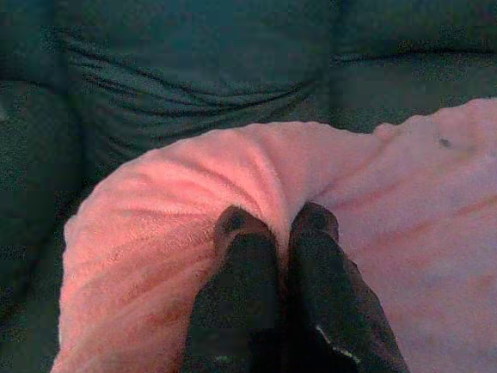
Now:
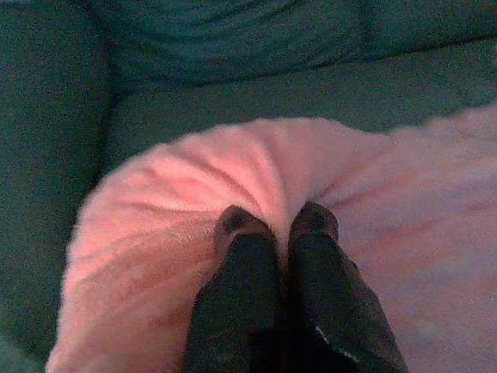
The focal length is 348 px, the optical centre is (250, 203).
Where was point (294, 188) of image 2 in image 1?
moved
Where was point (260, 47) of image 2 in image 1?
hidden
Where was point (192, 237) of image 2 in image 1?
moved
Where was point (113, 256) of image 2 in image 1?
moved
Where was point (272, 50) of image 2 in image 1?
hidden
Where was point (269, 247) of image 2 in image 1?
on the gripper
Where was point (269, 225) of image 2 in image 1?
moved
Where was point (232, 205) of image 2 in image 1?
moved
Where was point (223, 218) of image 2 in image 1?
on the gripper
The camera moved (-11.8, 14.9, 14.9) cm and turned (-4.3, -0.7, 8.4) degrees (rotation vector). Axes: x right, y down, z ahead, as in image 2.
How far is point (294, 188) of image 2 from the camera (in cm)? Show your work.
Match in image 1: it moved, so can't triangulate
Depth ≈ 10.0 cm
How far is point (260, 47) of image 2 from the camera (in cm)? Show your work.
Match in image 1: hidden, so can't triangulate
Depth ≈ 50.0 cm
